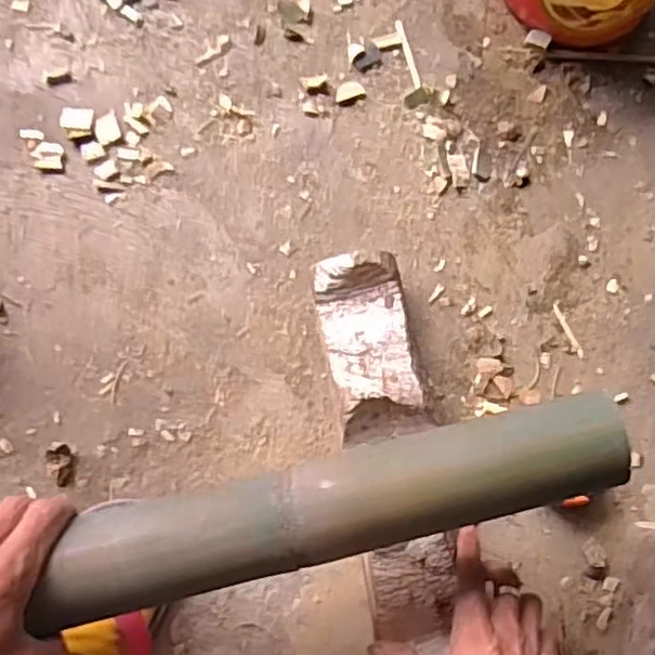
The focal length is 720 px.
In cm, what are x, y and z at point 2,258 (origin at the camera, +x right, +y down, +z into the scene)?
(-23.3, -4.5, 59.0)

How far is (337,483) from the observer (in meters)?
0.402

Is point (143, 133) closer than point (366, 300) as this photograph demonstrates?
No

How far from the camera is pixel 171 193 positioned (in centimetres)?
59.5

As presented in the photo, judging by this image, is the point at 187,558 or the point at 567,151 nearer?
the point at 187,558

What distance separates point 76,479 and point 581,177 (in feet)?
1.513

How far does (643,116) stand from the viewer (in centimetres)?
59.4

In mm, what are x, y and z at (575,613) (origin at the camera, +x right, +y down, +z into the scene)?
(195, 225, 518)

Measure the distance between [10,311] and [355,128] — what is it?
0.294 m

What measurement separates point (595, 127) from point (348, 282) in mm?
256

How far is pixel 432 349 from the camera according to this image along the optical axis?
1.861 ft

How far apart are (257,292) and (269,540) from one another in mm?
231

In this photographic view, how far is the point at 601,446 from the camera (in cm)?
38.6

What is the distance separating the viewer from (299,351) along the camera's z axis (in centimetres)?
57.2

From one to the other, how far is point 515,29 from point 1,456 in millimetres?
522

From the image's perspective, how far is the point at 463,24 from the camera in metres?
0.615

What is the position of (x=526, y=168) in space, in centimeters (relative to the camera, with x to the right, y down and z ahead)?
(16.6, -12.7, 59.1)

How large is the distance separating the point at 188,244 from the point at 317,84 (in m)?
0.161

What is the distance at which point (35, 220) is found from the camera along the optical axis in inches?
23.32

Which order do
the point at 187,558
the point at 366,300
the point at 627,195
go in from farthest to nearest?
the point at 627,195 → the point at 366,300 → the point at 187,558

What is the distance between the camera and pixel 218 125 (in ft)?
1.972

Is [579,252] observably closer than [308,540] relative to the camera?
No

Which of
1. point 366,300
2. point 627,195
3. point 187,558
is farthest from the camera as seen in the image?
point 627,195
